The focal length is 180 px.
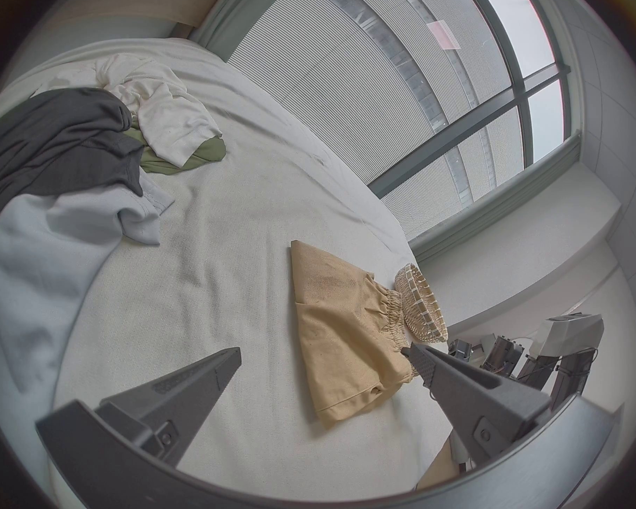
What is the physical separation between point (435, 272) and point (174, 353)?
2.185 m

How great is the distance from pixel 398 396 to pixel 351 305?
243 mm

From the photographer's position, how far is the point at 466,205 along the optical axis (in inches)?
56.70

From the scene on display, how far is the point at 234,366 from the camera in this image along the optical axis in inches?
3.26

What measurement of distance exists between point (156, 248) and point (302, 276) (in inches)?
6.89

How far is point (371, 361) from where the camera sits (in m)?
0.217

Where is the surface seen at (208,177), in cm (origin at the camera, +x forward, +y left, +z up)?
(22.9, 16.0, 11.2)

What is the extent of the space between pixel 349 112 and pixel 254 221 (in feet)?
3.741

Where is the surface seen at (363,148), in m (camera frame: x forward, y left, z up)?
(1.156, -0.318, 0.757)

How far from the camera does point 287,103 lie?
0.878 meters

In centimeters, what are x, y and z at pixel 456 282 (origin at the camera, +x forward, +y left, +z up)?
(159.4, -144.9, -29.4)

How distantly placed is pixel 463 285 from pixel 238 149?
83.73 inches

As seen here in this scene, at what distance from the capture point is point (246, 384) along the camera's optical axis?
5.58 inches

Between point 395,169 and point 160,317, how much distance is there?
1531mm

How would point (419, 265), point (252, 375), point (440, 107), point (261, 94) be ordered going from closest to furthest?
point (252, 375), point (261, 94), point (440, 107), point (419, 265)

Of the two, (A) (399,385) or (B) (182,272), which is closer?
(B) (182,272)

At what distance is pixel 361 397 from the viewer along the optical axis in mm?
177

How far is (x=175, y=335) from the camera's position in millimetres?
122

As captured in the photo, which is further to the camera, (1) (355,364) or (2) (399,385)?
(2) (399,385)

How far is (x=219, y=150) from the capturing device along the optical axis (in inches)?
10.23

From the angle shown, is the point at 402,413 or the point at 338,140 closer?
the point at 402,413

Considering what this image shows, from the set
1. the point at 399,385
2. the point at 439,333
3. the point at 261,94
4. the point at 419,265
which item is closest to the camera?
the point at 399,385

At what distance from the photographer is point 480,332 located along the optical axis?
62.97 inches
